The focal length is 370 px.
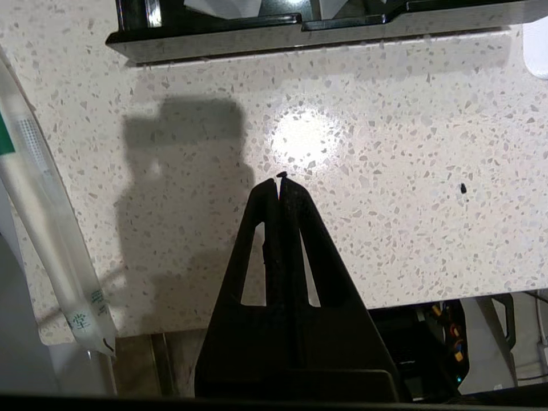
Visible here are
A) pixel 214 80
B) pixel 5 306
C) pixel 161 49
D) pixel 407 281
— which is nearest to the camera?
pixel 161 49

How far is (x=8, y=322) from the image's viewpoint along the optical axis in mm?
834

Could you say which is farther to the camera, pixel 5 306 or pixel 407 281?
pixel 5 306

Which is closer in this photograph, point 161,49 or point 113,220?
point 161,49

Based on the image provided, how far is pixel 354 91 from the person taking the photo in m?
0.222

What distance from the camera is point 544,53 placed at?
0.226 m

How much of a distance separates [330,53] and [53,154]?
175 millimetres

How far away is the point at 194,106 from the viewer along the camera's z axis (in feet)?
0.711

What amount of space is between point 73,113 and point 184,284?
0.124 m

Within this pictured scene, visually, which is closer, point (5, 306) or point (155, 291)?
point (155, 291)

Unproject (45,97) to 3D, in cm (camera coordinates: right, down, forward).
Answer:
(-13.5, -6.4, 20.9)

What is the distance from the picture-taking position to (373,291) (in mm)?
243

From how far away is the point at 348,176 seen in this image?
0.753ft

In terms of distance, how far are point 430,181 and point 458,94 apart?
0.174 feet

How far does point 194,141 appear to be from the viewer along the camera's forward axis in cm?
22.0

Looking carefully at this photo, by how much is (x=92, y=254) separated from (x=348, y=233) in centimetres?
16.2

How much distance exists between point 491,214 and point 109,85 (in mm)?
244

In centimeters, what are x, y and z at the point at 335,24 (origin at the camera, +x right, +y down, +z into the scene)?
(2.9, -8.5, 17.8)

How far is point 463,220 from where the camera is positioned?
0.238m

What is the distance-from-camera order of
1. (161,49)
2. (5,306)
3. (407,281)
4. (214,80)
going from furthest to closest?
(5,306)
(407,281)
(214,80)
(161,49)

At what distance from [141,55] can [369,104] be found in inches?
5.13

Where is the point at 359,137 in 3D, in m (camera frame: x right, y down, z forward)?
(0.051, -0.041, 0.226)

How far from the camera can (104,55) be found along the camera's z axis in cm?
20.8
